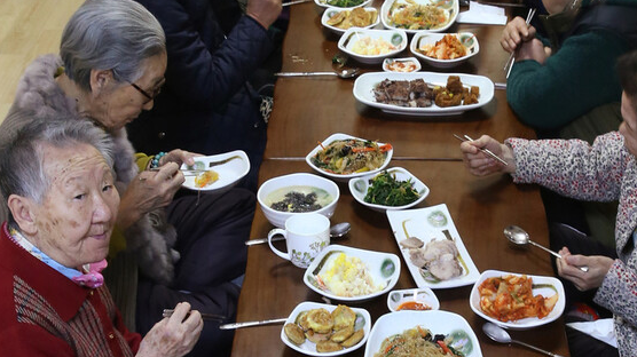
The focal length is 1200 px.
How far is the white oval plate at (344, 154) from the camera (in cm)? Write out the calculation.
Edges: (309, 153), (387, 164)
True span ≈ 18.7 cm
Span in the image = √((387 - 309)² + (164 - 153)²) = 79 px
Distance = focal length × true span / span in the image = 1200 × 18.7 / 79 = 284.1 cm
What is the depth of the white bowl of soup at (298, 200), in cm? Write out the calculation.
Edges: (260, 206), (339, 189)
True span ≈ 18.3 cm
Span in the image = √((339 - 260)² + (206 - 189)²) = 81 px
Distance = focal length × true span / span in the image = 1200 × 18.3 / 81 = 271.1 cm
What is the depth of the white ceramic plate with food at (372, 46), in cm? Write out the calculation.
Edges: (338, 50), (408, 43)
True span ≈ 19.8 cm
Span in the image = √((408 - 338)² + (50 - 43)²) = 70 px
Distance = focal length × true span / span in the image = 1200 × 19.8 / 70 = 339.4 cm
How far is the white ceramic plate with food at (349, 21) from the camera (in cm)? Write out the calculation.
Edges: (321, 24), (378, 18)
True span ≈ 17.0 cm
Span in the image = √((378 - 321)² + (24 - 18)²) = 57 px
Distance = focal length × true span / span in the image = 1200 × 17.0 / 57 = 357.9 cm
